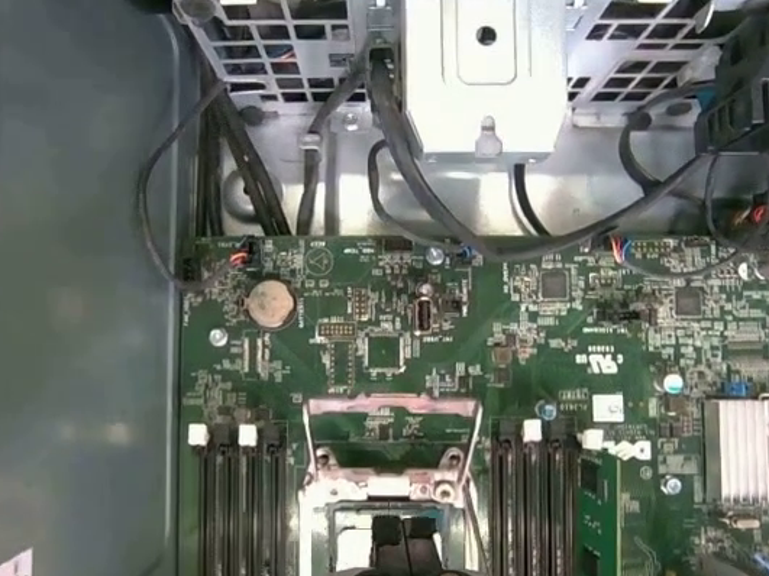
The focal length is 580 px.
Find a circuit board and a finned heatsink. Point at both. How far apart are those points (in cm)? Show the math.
Circuit board: at (568, 371), depth ≈ 24.7 cm
Finned heatsink: at (765, 446), depth ≈ 23.4 cm
Difference across the image ≈ 8.3 cm
Depth difference = 24.7 - 23.4 = 1.3 cm
Total distance = √(difference across the image² + depth difference²) = √(8.3² + 1.3²) = 8.4 cm
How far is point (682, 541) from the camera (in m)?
0.242
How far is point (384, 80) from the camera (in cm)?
18.9
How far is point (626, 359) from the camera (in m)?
0.247
